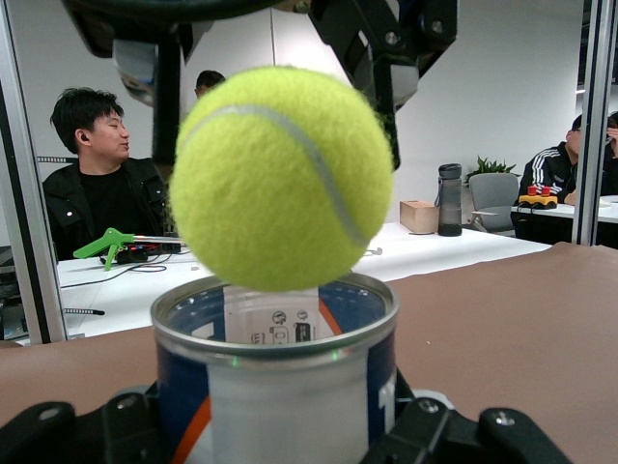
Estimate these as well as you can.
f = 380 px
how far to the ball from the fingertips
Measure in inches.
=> 4.5
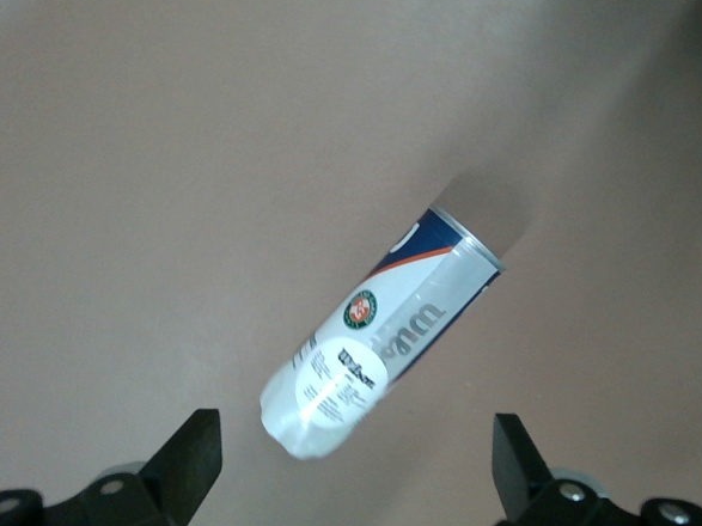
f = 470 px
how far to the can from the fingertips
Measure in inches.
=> 6.3
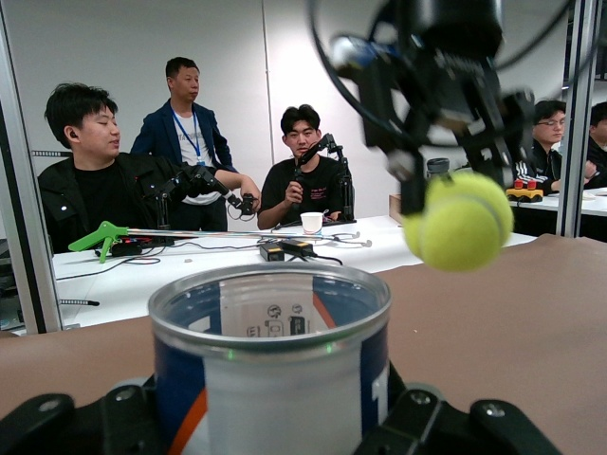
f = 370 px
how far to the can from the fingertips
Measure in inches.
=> 3.3
